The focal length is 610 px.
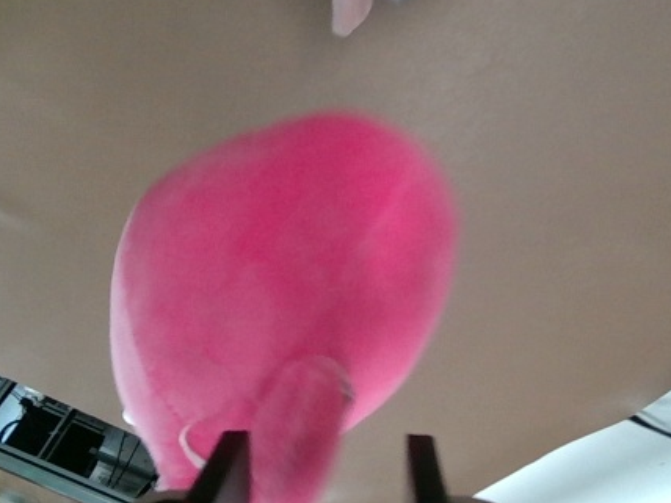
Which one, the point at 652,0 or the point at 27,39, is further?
the point at 27,39

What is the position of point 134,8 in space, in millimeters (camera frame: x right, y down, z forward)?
(-174, -211, 538)

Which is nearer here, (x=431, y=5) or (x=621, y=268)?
(x=431, y=5)

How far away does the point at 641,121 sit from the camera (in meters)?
0.487

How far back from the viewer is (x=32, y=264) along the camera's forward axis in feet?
2.885

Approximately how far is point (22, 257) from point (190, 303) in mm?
767

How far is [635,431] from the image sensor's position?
794 mm

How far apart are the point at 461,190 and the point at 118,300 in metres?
0.418

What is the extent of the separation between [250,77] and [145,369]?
40.0cm

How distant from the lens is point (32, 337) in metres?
1.043

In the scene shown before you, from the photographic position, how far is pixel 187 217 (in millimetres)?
225

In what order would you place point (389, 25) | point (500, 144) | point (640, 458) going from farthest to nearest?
point (640, 458) → point (500, 144) → point (389, 25)

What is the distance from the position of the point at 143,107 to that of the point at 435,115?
0.289 m

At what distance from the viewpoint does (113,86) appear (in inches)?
23.76

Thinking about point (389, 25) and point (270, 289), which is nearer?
point (270, 289)

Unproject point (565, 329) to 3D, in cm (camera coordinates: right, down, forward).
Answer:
(26.5, 9.0, 68.5)

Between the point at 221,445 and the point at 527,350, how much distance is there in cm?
63.9

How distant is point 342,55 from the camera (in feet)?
1.695

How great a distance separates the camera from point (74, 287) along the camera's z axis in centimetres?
89.3

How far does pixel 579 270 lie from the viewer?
2.021 ft

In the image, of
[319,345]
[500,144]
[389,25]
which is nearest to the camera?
[319,345]

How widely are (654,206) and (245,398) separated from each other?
18.84 inches

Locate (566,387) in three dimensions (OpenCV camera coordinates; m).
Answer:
(0.297, 0.175, 0.761)
